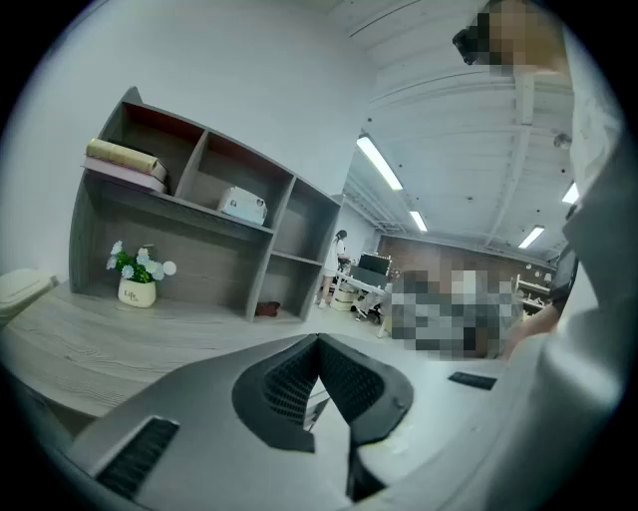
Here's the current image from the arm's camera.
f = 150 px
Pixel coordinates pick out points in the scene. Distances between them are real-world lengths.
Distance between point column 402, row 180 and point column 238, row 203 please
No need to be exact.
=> Point column 402, row 180 and point column 238, row 203 sit about 318cm from each other.
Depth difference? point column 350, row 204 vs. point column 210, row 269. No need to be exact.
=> Taking point column 210, row 269 as the reference, point column 350, row 204 is farther away by 347cm.
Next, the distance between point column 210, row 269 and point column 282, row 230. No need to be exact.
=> Straight-line distance, point column 210, row 269 to point column 282, row 230: 33cm.
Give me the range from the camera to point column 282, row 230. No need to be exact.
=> Measured from the camera, point column 282, row 230 is 65cm away.
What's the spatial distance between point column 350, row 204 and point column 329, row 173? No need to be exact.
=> The estimated distance from point column 329, row 173 to point column 350, row 204 is 346cm.
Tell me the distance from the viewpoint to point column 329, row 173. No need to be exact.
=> Relative to the camera, point column 329, row 173 sits at a depth of 74cm.
